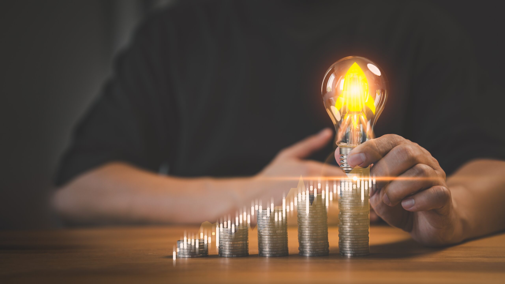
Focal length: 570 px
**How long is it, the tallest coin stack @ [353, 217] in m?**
0.062 m

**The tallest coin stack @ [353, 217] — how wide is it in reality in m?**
0.025 m

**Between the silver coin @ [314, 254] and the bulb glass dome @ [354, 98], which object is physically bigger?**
the bulb glass dome

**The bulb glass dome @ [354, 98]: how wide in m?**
0.054 m

